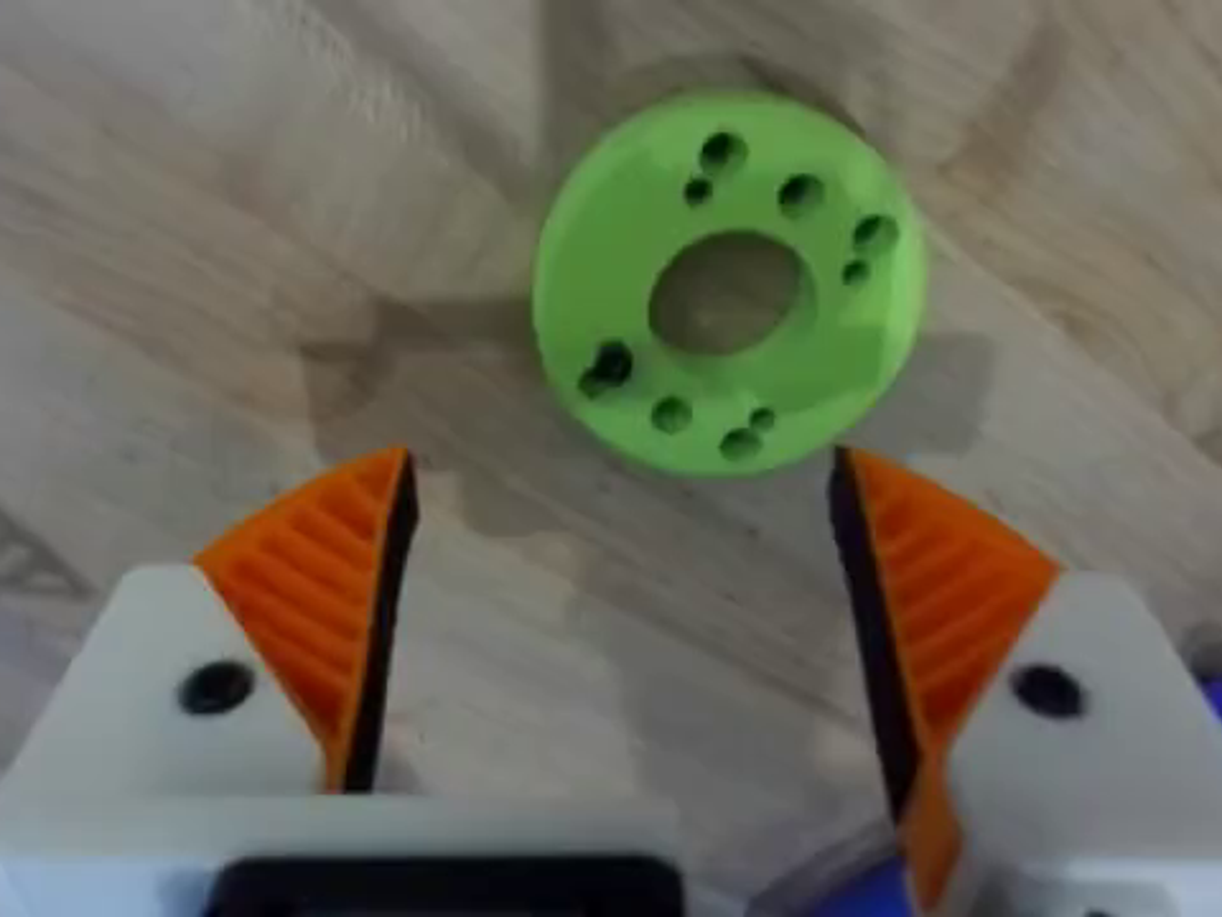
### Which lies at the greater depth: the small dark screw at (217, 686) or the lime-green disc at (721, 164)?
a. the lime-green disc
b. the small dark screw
a

